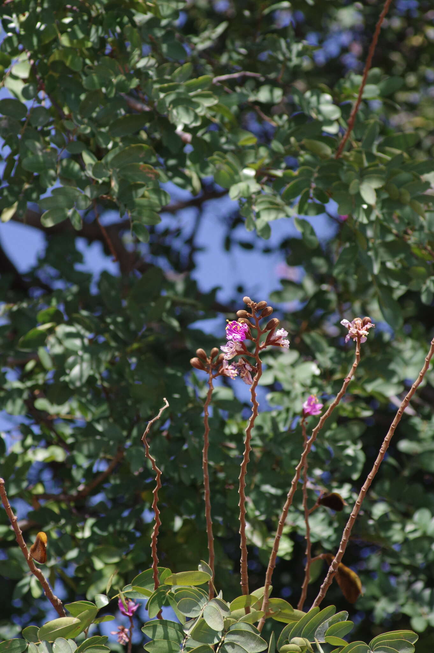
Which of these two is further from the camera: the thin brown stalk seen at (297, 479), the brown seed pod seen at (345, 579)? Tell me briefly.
Looks like the brown seed pod.
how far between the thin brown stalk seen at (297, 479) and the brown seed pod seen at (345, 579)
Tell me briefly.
About 17.3 cm apart.
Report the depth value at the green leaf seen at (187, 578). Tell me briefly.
76.4 cm from the camera.
